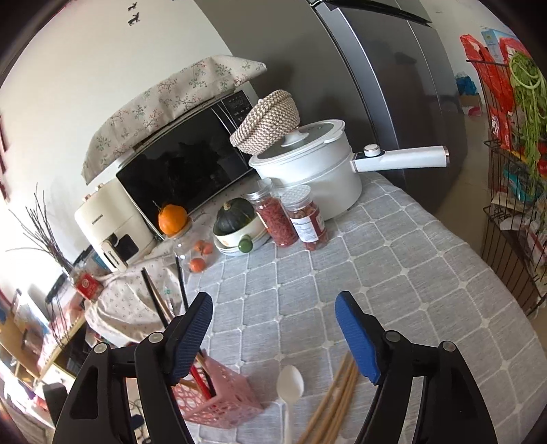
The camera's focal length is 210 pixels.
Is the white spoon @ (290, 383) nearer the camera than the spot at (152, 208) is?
yep

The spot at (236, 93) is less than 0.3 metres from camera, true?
nope

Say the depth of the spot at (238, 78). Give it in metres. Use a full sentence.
The spot at (238, 78) lies at roughly 0.458 metres from the camera.

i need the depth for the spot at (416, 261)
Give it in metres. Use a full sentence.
The depth of the spot at (416, 261) is 0.280 metres.

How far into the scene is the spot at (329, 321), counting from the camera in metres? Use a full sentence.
The spot at (329, 321) lies at roughly 0.289 metres from the camera.

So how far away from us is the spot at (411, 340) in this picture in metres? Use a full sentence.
The spot at (411, 340) has a depth from the camera of 0.203 metres.

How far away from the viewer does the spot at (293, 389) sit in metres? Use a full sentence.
Along the camera's viewing axis, the spot at (293, 389) is 0.228 metres out.

